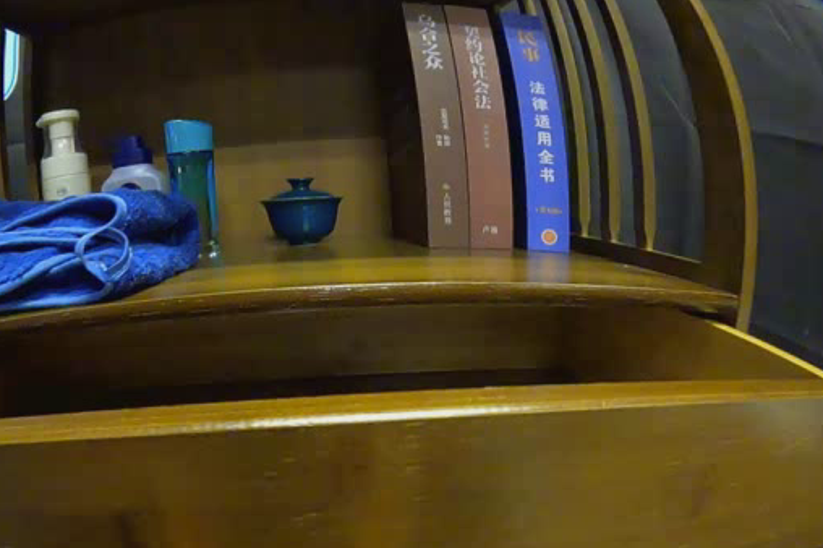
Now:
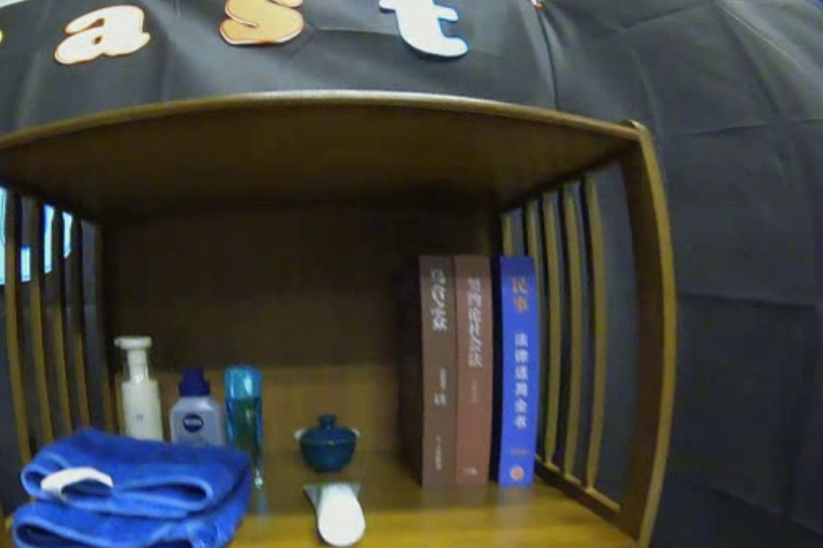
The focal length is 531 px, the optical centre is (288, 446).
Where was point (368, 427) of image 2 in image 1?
[354, 199]
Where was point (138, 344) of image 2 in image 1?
[61, 116]
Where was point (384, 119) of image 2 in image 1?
out of view
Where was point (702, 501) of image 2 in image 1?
hidden
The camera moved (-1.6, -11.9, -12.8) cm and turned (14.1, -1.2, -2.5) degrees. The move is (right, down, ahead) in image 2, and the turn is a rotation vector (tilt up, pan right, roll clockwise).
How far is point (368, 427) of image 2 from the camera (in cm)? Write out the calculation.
Same point in image 1: (354, 199)
Lens distortion: too large to triangulate
Depth by eye ≈ 69.6 cm
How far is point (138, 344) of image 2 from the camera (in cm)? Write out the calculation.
Same point in image 1: (61, 116)
Lens distortion: too large to triangulate
Depth by eye ≈ 55.4 cm
